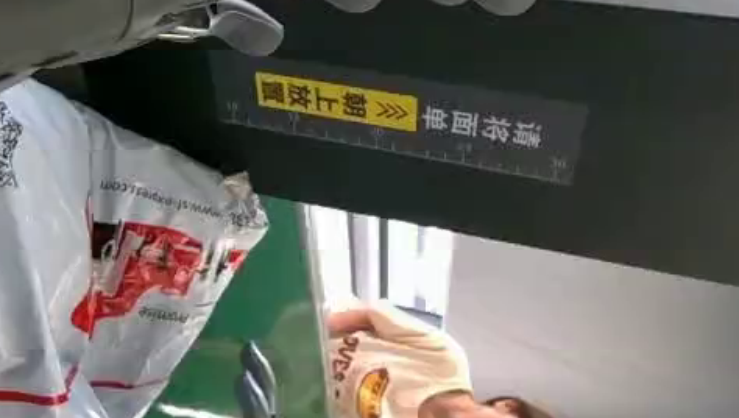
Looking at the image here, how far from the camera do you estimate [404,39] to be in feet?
1.04

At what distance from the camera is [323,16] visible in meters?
0.32

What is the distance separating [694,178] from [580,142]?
0.183ft

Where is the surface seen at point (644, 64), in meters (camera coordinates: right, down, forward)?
(0.121, -0.063, 0.291)

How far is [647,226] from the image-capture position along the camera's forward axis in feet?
1.11

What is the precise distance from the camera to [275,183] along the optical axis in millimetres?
393

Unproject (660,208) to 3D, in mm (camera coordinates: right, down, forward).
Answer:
(145, 0, 331)

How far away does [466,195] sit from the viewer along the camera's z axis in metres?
0.36

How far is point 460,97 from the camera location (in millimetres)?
327

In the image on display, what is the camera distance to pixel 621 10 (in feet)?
0.92

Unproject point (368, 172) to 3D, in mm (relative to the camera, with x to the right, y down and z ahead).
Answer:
(0, -20, 368)

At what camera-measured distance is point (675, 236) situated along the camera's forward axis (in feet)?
1.11

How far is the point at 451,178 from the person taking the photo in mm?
355
